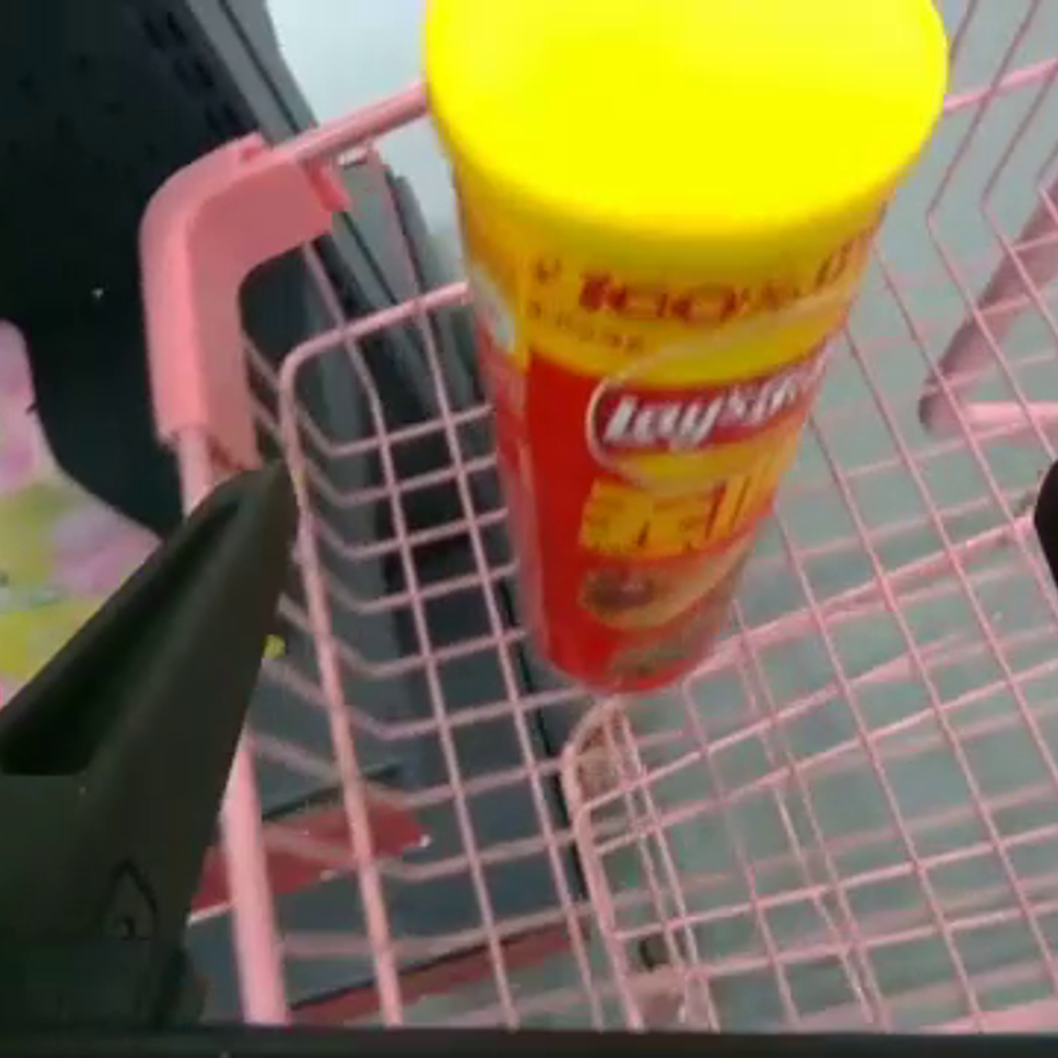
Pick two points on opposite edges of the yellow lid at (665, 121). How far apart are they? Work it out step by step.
Real size ≈ 6.2 cm
Edge pixels: (439, 121), (933, 121)
Size in pixels = 933 − 439 = 494 px
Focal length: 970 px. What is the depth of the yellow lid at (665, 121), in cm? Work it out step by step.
Distance from the camera = focal length × real size ÷ size in pixels = 970 × 6.2 ÷ 494 = 12.2 cm
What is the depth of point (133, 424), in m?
0.47
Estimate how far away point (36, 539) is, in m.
0.30
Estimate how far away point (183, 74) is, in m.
0.41
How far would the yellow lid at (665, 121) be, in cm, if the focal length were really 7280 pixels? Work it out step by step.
Distance from the camera = focal length × real size ÷ size in pixels = 7280 × 6.2 ÷ 494 = 91.4 cm
